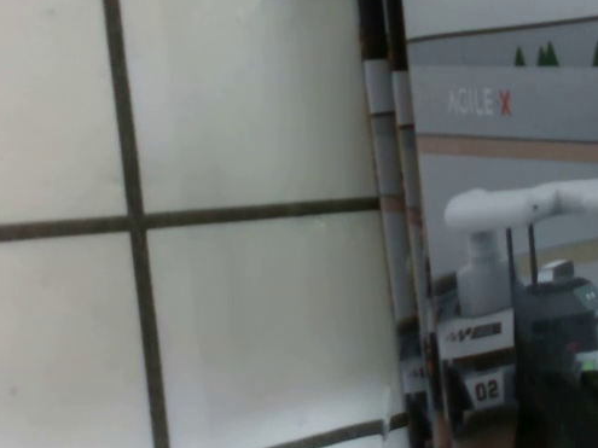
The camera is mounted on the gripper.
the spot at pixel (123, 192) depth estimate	6 in
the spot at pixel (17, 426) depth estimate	5 in
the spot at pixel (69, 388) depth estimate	6 in
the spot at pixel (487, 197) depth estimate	6 in
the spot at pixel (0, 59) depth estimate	6 in
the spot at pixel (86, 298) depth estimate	6 in
